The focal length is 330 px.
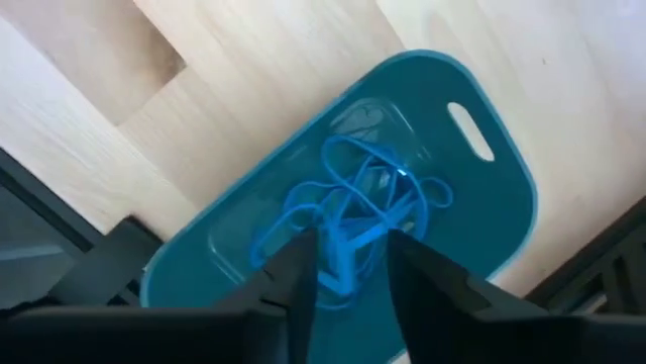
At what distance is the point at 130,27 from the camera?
152 mm

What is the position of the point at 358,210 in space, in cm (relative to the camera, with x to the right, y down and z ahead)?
(1.9, 1.5, 18.1)

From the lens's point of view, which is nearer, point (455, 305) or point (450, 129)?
point (455, 305)

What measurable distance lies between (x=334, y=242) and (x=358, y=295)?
1.44 inches

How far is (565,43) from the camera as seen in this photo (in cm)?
19.3

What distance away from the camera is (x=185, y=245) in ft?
0.47

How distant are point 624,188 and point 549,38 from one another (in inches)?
4.66

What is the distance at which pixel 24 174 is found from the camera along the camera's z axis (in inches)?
6.17

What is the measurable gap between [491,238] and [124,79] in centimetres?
18.9

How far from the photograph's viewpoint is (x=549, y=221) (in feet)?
0.71

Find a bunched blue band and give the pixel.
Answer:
(351,260)

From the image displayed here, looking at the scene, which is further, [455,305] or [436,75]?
[436,75]

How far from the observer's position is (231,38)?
160 mm

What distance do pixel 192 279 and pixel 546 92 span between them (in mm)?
223

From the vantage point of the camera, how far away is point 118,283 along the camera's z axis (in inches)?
6.61

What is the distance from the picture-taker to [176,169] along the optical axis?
168mm

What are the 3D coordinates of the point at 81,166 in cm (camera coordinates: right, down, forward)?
(-12.0, -0.9, 16.0)

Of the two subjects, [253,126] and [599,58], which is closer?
[253,126]
